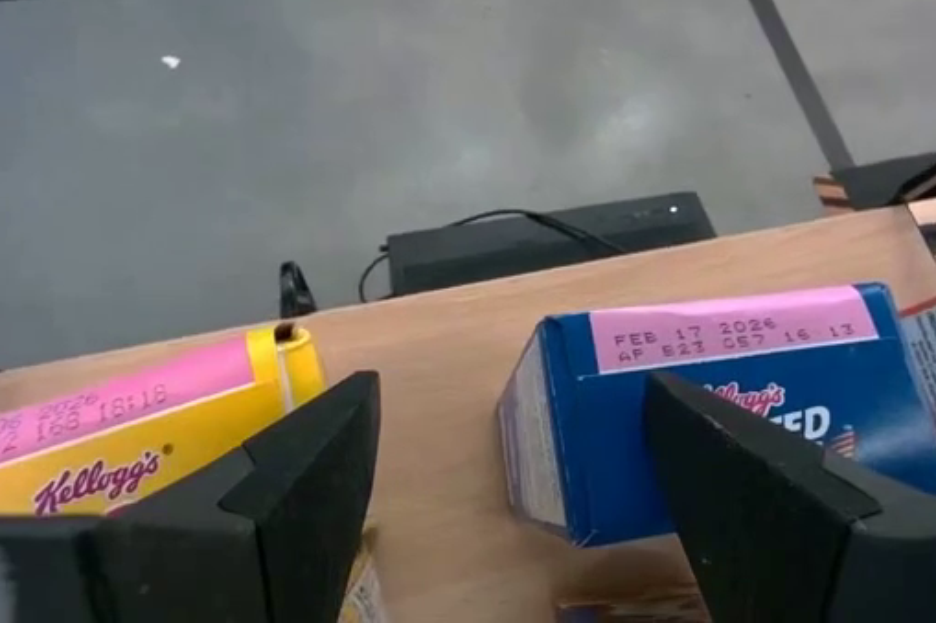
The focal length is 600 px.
Would swinging the camera left bring the blue box at 738,375 closer to the middle of the image? Format: JSON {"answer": "no"}
If you stood in front of the camera, facing it, which way, left or right, would you turn your head to look straight at the yellow box at 76,441? Format: JSON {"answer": "right"}
